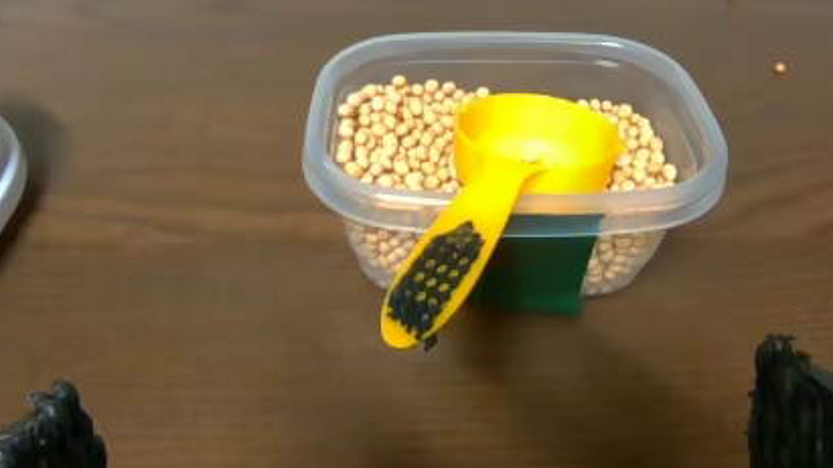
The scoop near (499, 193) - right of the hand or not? Yes
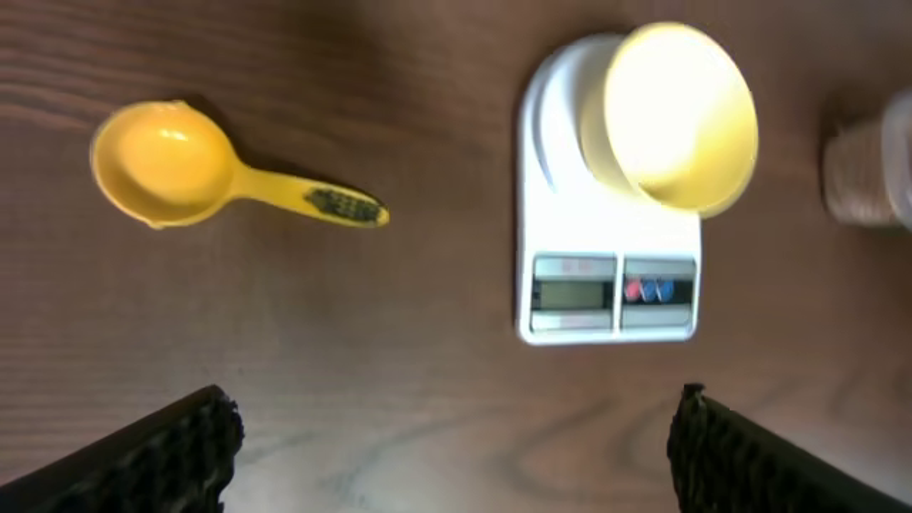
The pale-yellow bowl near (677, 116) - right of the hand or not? Yes
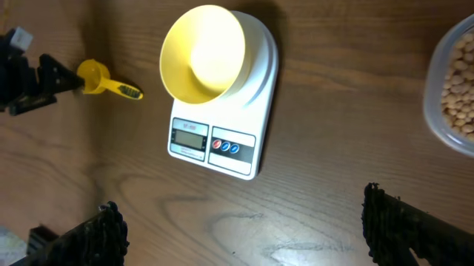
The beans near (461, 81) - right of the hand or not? Yes
